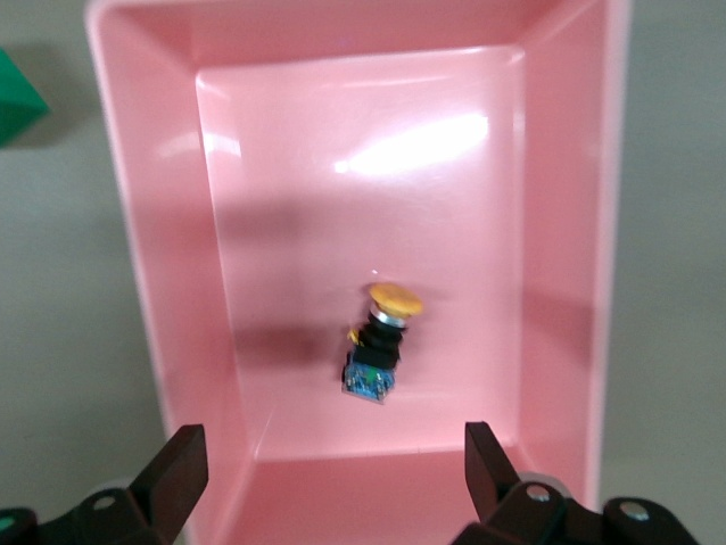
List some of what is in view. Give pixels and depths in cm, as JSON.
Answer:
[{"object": "button", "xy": [379, 341], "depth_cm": 31.1}]

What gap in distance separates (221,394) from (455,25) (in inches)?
11.08

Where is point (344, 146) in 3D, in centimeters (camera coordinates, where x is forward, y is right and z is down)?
(30.3, -1.3, -8.7)

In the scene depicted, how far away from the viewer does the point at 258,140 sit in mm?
303

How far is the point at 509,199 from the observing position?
30.9 centimetres

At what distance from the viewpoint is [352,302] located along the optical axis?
0.329 metres

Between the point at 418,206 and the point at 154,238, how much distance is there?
0.171 meters

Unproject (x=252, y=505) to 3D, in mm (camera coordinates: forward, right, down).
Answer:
(319, -81, 170)

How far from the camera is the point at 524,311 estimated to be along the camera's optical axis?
1.036 ft

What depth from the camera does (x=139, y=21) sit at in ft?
0.681

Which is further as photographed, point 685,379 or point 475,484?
point 685,379

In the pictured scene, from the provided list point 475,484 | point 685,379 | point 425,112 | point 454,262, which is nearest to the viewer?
point 475,484

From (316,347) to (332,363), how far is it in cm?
1.8

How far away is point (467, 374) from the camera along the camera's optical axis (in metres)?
0.341

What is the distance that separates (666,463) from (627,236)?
199 mm

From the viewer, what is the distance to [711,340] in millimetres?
335

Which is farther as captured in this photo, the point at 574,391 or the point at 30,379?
the point at 30,379

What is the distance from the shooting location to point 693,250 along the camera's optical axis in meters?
0.320
